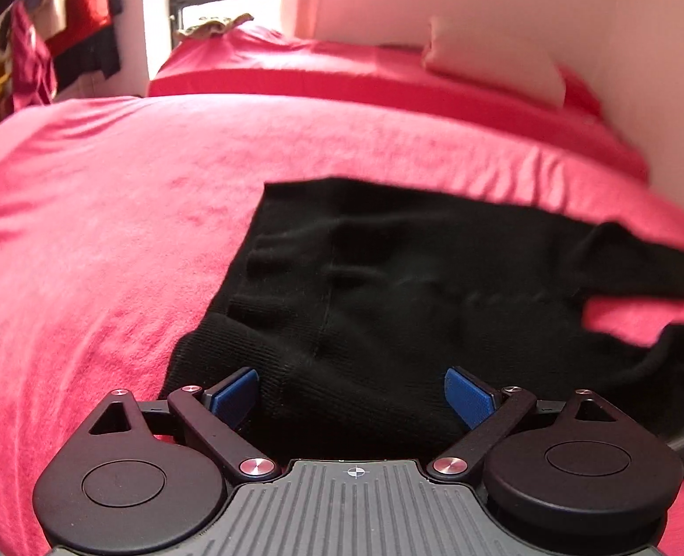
1. What is the direct line distance between point (267, 16) and point (309, 48) (centimeters)? Answer in JSON.
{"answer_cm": 56.8}
2. What's the difference between how far point (86, 234) is and how far point (159, 362) is from the camera (centimeters)? Answer in JSON.
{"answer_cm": 8.2}
3. Estimate the real-world distance between point (308, 454) and point (605, 166). Give it in centimeters. Answer in JSON.
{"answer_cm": 122.3}
4. Which has the lower depth value, point (487, 291) or point (267, 16)? Answer in JSON.
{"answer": "point (487, 291)"}
5. What's the spatial distance between point (86, 234) and point (487, 291) (centimeters)? Answer in JSON.
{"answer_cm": 37.4}
6. Which of point (309, 48) and point (308, 454) is at the greater distance from the camera? Answer in JSON.
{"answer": "point (309, 48)"}
7. Point (605, 166) is how far from the camera (centimeters)? Answer in JSON.
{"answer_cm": 80.2}
